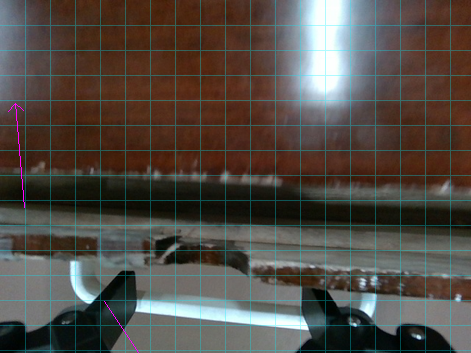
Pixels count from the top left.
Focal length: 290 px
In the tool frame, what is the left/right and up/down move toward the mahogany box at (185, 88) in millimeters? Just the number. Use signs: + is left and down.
(8, -99)

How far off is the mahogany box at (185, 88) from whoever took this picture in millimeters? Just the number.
100

